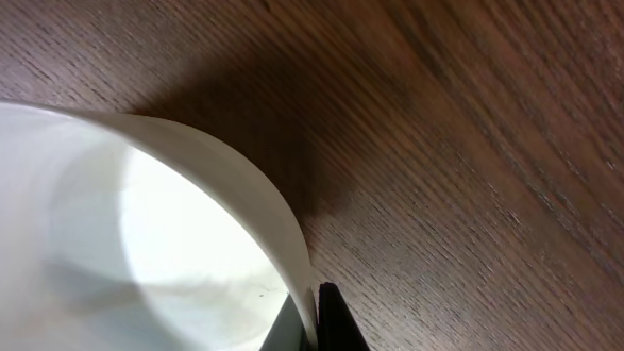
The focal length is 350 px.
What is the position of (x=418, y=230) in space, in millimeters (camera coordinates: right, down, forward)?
(34, 17, 109)

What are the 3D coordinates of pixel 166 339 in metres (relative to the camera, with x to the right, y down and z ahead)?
(-0.054, 0.061, 0.127)

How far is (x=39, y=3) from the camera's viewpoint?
0.318 ft

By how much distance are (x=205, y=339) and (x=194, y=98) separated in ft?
0.28

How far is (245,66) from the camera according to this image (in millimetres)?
97

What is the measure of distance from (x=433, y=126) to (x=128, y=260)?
10.9cm

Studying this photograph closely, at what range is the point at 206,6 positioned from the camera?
92mm

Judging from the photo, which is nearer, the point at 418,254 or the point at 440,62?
the point at 440,62

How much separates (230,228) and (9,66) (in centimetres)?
8.1

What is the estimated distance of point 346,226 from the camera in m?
0.11

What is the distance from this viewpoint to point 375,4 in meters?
0.09

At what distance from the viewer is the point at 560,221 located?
0.10 m

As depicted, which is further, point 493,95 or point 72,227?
point 72,227

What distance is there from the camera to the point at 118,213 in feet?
0.37

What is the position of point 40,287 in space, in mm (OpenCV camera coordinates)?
(-90, 37, 115)

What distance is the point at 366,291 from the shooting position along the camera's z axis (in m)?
0.12

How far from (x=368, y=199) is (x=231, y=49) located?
0.06 m

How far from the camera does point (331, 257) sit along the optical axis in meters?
0.12

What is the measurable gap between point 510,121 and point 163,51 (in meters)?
0.10

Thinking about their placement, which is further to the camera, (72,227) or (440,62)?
(72,227)

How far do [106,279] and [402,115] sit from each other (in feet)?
0.37
